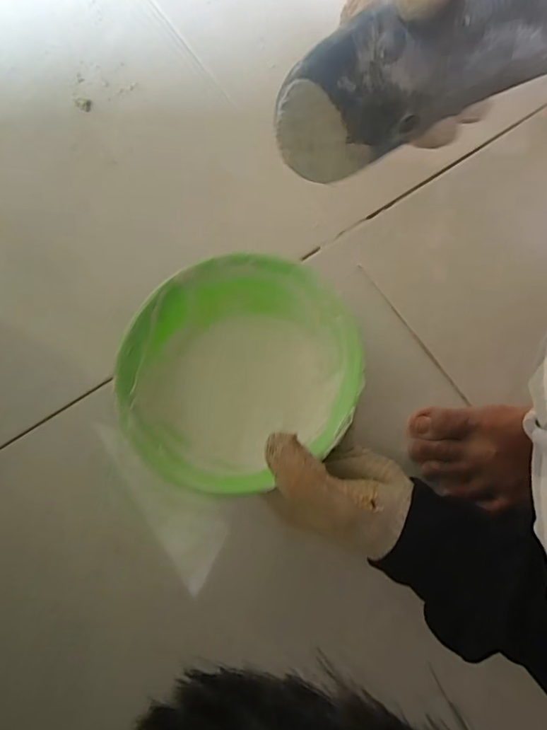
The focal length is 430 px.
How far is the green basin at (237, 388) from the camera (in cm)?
30.3
